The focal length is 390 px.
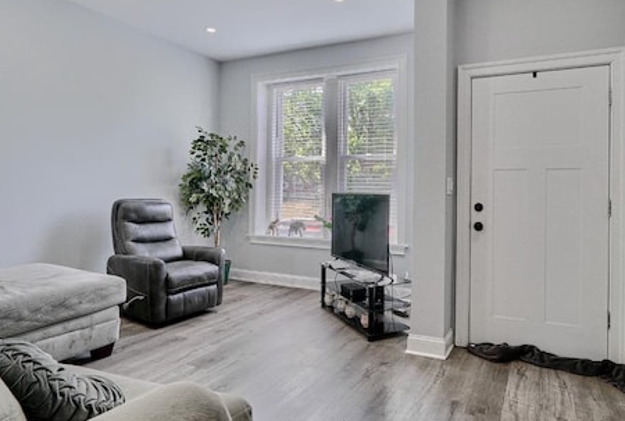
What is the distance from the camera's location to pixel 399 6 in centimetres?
306

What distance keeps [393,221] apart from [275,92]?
2062mm

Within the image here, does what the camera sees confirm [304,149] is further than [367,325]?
Yes

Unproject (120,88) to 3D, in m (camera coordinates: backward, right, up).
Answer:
(-3.82, -1.73, 1.13)

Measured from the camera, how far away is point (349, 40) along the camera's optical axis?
12.9 feet

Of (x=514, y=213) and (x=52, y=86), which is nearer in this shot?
(x=514, y=213)

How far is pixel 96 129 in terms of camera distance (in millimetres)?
3684

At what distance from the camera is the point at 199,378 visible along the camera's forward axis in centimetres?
222

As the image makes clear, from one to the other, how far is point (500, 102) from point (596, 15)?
28.4 inches

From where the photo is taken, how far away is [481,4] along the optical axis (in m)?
2.43

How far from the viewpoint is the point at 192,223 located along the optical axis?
4.64 m

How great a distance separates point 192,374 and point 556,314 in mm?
2134

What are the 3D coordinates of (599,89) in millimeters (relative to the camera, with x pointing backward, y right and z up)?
(-2096, 1697, 714)

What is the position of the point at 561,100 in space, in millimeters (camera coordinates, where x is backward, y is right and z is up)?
(-2191, 1520, 668)

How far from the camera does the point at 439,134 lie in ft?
7.83

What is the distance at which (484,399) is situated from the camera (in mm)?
1844

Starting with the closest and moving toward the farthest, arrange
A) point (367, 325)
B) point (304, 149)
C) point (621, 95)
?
point (621, 95) → point (367, 325) → point (304, 149)

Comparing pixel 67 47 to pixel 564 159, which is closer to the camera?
pixel 564 159

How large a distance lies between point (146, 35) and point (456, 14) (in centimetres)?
298

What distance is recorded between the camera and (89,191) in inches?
145

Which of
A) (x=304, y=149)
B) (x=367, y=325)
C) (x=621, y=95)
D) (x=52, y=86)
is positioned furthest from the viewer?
(x=304, y=149)

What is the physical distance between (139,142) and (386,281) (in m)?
2.75

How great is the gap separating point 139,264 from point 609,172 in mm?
3287
